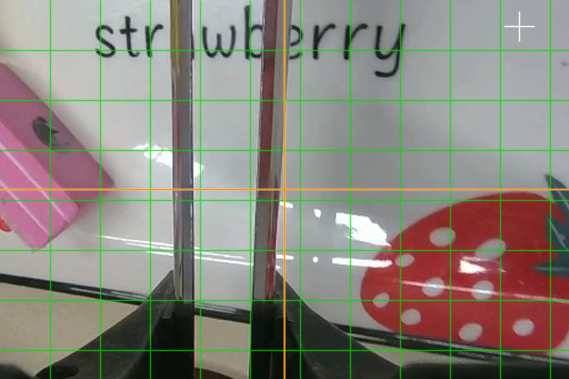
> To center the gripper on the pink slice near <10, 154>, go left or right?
Left, as far as I can tell.
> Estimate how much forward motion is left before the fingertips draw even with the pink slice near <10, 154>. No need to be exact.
About 2 in along the axis.
